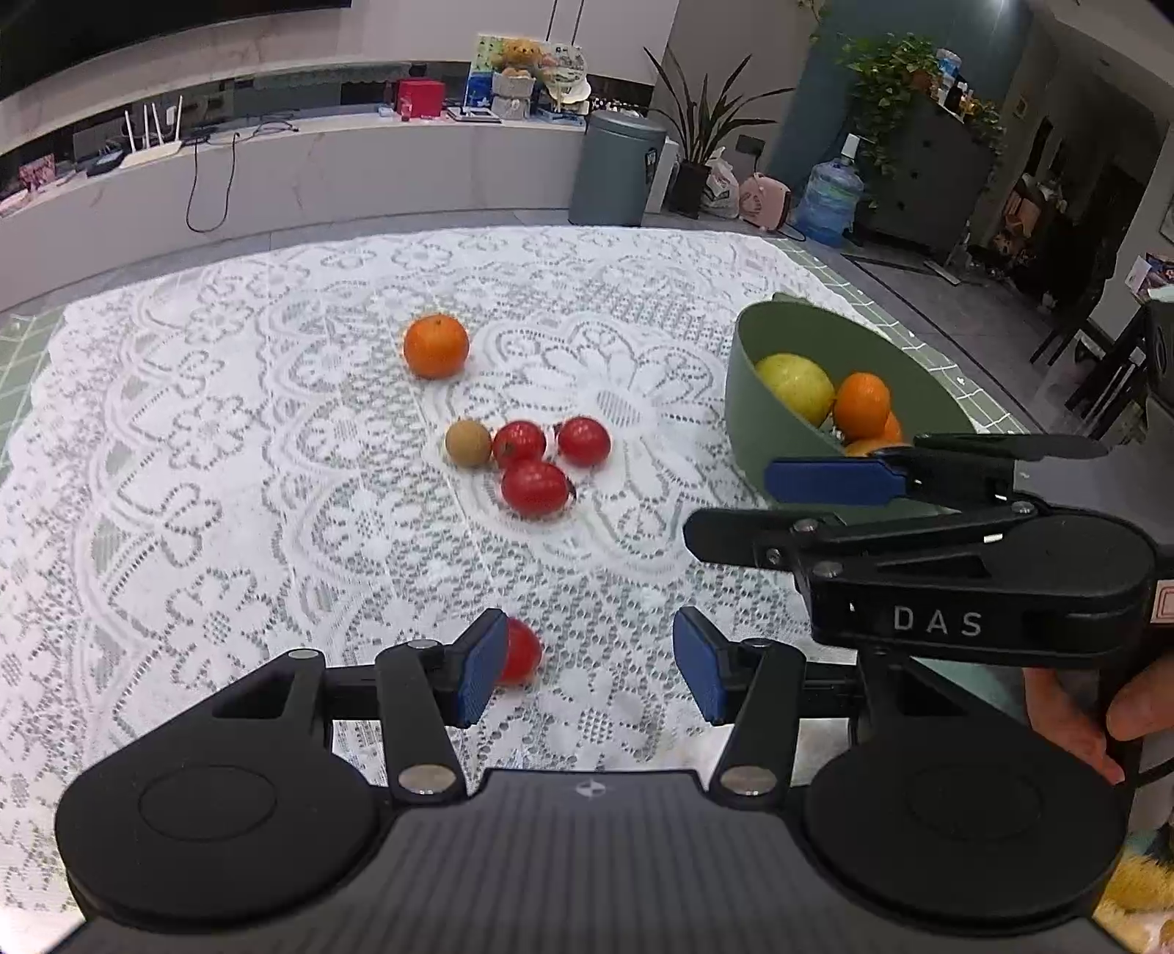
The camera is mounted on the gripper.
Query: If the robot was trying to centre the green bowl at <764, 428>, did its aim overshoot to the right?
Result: no
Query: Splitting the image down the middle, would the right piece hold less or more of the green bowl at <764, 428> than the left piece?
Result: more
